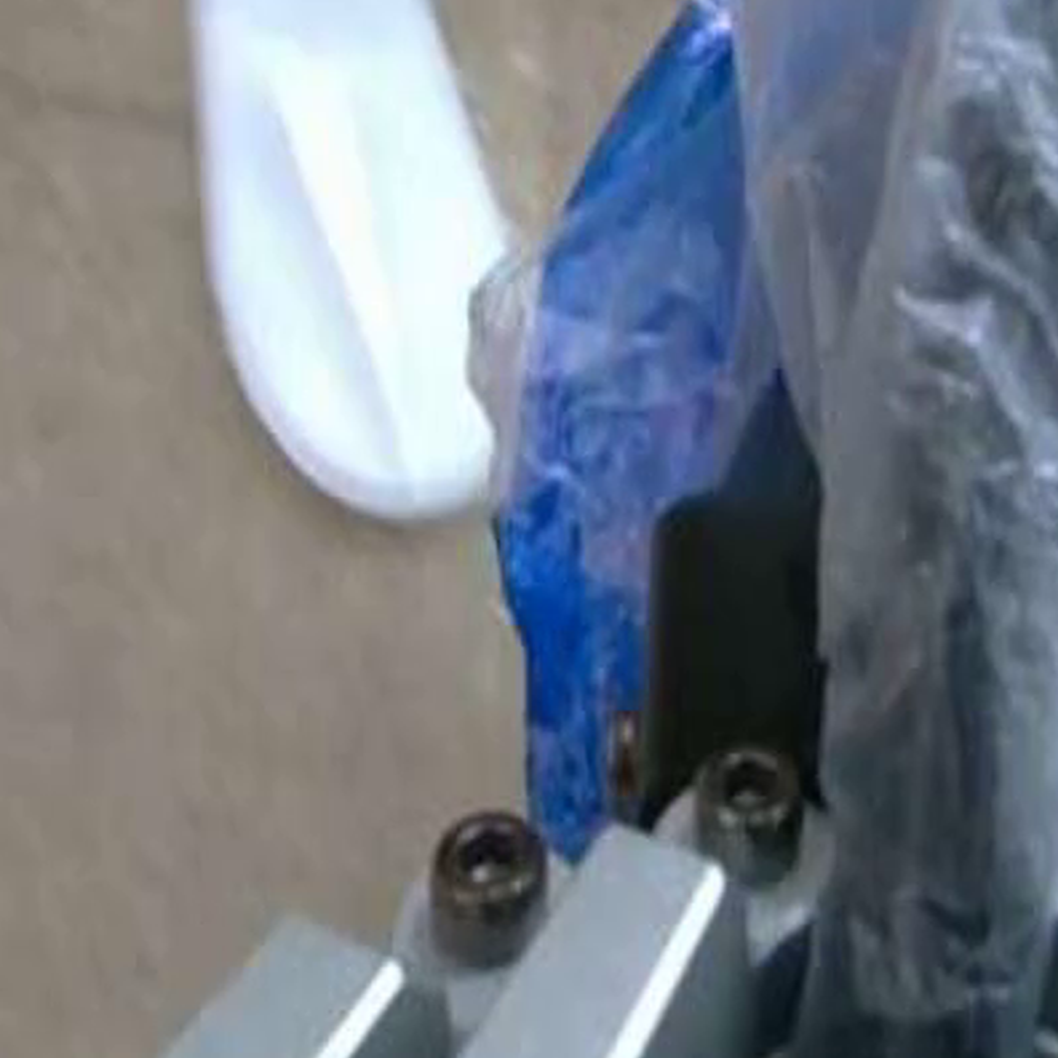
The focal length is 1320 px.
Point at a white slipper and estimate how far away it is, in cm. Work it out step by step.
Pixel: (354, 225)
Edges: (198, 111), (454, 90)
Size in pixels = √((454 − 198)² + (111 − 90)²) = 257 px
Real size ≈ 9.7 cm
Distance = focal length × real size ÷ size in pixels = 1320 × 9.7 ÷ 257 = 49.8 cm
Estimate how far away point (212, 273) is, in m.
0.457
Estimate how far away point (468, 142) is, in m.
0.520
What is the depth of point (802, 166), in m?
0.122
